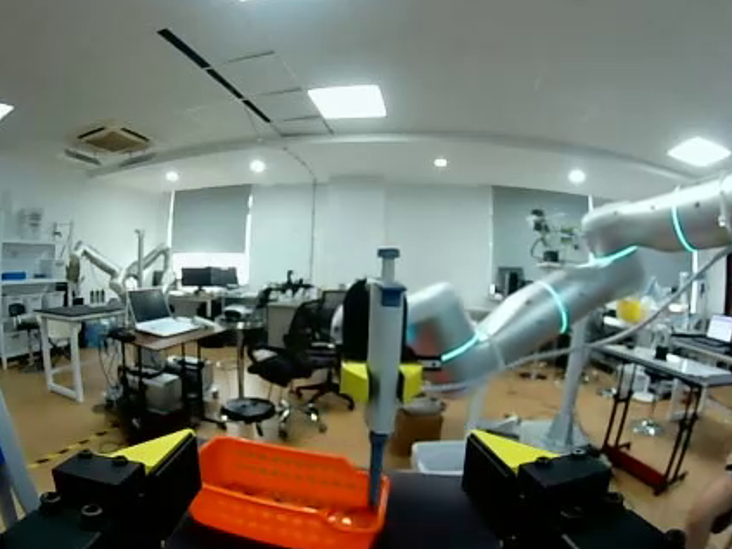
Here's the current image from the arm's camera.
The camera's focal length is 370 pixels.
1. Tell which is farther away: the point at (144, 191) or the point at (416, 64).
Looks like the point at (144, 191).
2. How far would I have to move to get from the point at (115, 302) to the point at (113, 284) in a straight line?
roughly 0.92m
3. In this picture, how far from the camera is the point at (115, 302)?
The point at (115, 302) sits about 2.99m away.
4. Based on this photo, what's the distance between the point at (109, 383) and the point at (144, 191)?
4.03m
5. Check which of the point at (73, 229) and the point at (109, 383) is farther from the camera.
The point at (73, 229), I'd say.
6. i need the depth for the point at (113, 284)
It's roughly 2.28m from the lens.
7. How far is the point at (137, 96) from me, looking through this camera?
Roughly 2.43m from the viewpoint.
